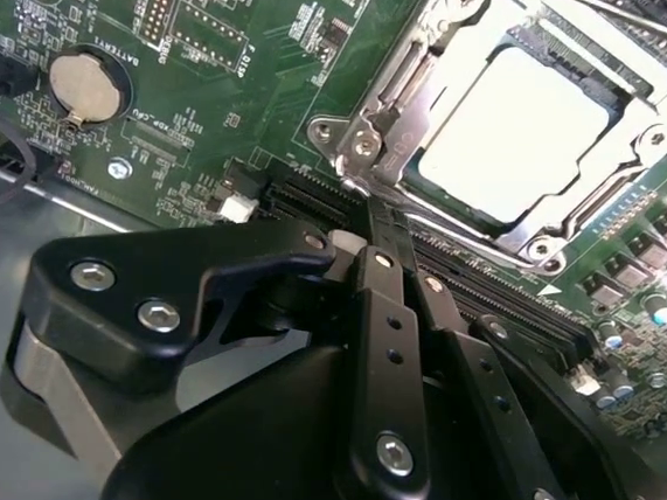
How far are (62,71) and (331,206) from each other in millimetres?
87

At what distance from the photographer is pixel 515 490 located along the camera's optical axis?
0.064 meters

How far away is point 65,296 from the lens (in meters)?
0.066

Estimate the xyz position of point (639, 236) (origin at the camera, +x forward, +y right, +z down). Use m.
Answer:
(0.154, 0.104, -0.005)

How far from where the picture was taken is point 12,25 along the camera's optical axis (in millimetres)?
133

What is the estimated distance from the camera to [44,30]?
13.3 cm

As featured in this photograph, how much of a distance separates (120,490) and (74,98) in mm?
123

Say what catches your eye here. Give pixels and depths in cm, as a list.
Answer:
- lowered cpu cover (419, 82): 12.5 cm

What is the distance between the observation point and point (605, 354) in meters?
0.188

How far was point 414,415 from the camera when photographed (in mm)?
71

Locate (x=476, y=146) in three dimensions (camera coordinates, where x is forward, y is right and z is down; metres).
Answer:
(0.133, 0.041, -0.030)

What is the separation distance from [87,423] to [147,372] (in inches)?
0.41

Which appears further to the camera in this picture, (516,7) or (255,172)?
(255,172)

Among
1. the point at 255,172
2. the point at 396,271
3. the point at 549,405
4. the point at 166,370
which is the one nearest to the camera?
the point at 166,370

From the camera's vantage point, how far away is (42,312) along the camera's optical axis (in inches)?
2.63

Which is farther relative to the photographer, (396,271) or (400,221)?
(400,221)

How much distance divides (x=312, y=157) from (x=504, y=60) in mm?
62

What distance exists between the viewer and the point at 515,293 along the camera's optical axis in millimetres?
172
